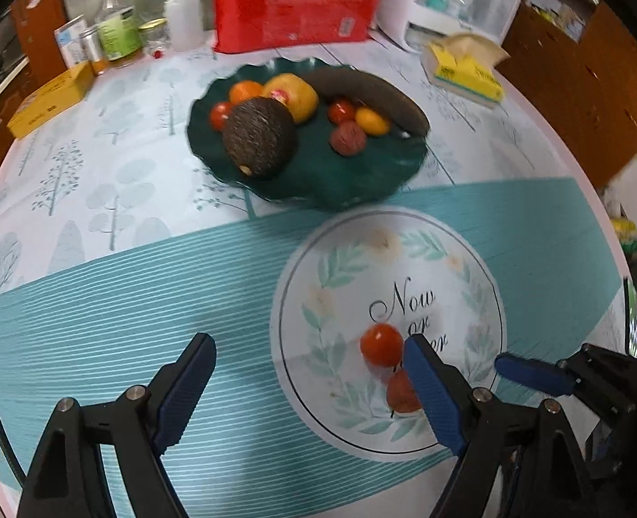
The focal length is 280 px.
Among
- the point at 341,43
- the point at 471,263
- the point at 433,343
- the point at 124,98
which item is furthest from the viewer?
the point at 341,43

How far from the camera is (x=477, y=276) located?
21.9 cm

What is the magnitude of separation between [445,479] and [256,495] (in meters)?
0.143

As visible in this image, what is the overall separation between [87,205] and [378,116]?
0.304 m

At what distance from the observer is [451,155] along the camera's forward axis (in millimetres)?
282

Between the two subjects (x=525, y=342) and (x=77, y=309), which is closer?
(x=77, y=309)

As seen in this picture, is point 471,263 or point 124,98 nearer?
point 471,263

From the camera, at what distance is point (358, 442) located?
15.5 centimetres

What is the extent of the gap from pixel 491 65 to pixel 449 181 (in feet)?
1.047

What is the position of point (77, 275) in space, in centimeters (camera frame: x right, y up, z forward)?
(-21.0, -1.3, 17.1)

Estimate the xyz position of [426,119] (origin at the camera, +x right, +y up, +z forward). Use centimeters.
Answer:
(10.1, 12.9, 21.7)

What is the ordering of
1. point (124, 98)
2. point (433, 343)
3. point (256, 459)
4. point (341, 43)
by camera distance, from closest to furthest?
point (256, 459) → point (433, 343) → point (124, 98) → point (341, 43)

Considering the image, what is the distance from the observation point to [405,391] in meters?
0.149

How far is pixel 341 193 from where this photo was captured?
0.213m

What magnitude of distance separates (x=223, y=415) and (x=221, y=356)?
4.1cm

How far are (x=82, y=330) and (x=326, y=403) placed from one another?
20.0 centimetres

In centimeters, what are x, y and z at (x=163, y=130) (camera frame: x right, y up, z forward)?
(-17.1, 14.5, 24.7)

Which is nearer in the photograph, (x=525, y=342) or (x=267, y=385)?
(x=267, y=385)

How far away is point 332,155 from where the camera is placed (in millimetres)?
244

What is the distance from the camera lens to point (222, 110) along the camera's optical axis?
223 millimetres

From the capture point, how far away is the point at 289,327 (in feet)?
0.600

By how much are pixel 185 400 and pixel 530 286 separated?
1.013ft

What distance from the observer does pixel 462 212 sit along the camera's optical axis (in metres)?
0.247
